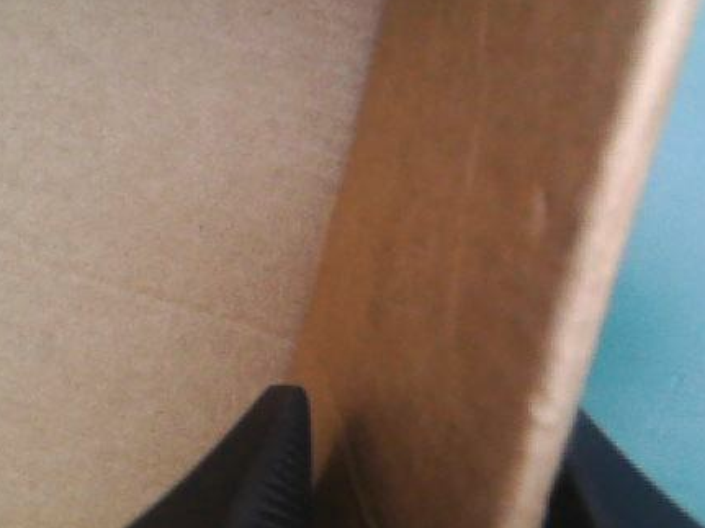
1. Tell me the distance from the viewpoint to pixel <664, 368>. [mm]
158 millimeters
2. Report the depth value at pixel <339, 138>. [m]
0.157 meters
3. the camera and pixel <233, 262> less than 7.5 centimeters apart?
no
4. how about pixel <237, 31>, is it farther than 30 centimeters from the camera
no
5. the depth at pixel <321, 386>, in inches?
5.5 inches
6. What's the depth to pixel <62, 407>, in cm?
17.1 centimeters
